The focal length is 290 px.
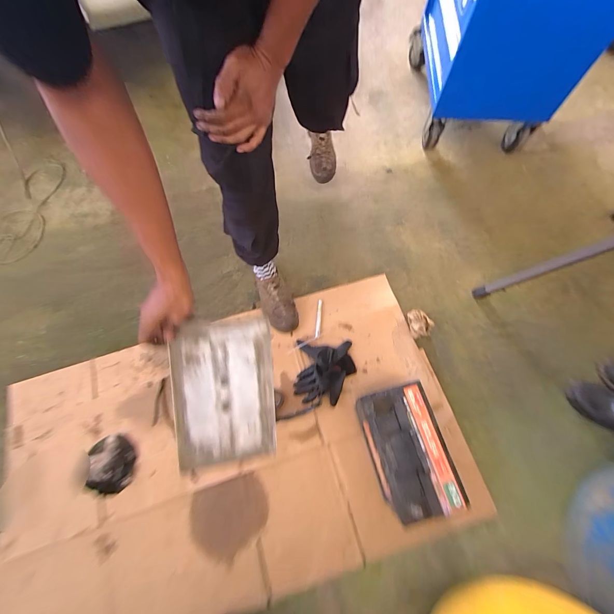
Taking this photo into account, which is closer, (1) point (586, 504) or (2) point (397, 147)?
(1) point (586, 504)

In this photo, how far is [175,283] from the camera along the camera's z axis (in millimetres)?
483

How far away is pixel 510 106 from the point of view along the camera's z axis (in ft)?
3.116

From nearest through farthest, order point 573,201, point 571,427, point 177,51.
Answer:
point 177,51 → point 571,427 → point 573,201

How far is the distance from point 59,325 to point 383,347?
3.738 feet

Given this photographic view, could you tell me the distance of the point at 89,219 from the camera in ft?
4.336

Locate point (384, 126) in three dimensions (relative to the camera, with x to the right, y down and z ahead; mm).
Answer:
(366, -858, 1371)

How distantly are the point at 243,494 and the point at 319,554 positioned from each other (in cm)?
25.9

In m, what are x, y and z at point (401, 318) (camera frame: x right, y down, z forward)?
(0.334, 0.041, 1.020)

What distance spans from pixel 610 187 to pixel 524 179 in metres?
0.309

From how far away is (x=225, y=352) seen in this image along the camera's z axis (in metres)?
0.569

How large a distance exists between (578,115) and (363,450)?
1.842 meters

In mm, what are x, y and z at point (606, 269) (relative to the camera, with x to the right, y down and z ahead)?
(1128, -141, 1085)

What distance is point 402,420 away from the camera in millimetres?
742

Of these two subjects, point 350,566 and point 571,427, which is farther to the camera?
point 571,427

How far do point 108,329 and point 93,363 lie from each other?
0.425 ft

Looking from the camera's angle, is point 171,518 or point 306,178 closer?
point 171,518

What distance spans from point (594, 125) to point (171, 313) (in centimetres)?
203.3

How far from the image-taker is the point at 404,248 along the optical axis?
113.4cm

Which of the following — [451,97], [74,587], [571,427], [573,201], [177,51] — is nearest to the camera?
[177,51]

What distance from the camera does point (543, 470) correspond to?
834 millimetres

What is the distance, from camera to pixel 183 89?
0.464m

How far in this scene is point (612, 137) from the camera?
4.372 ft
